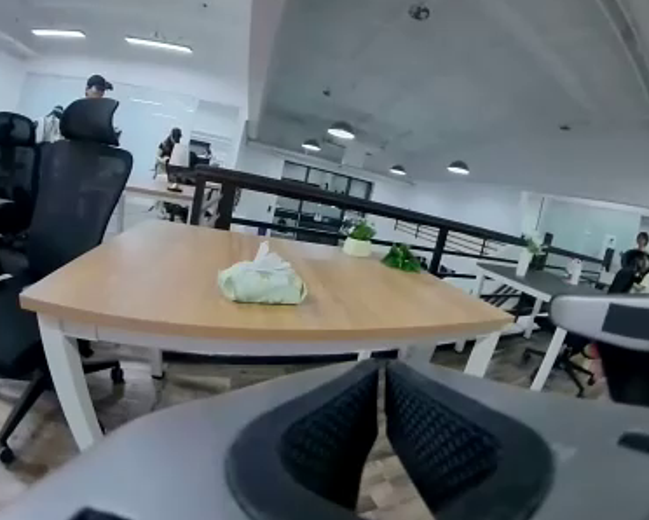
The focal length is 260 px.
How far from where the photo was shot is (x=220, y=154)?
17.596 ft

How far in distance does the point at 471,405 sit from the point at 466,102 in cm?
540.7

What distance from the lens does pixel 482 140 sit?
5005 mm

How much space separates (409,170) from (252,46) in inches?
232.28

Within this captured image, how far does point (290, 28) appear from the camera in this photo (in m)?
2.977

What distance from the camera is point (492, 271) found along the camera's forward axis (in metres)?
1.650

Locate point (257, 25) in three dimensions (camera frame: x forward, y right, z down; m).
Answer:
(1.615, -0.610, -1.786)

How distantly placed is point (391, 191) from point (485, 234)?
18.770 feet

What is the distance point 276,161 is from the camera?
6.853 metres

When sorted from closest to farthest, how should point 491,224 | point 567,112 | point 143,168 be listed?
point 567,112, point 143,168, point 491,224

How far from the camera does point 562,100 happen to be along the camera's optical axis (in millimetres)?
2762

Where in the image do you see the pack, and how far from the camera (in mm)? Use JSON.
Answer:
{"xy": [260, 285], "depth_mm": 547}

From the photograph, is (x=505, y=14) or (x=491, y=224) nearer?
(x=505, y=14)

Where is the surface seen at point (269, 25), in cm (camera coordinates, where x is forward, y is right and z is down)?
(159.8, -50.7, -176.7)

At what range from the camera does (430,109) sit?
445.4cm

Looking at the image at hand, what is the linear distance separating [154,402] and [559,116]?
6277 millimetres

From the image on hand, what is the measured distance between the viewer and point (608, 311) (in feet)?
0.341

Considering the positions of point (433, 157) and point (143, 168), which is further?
point (433, 157)
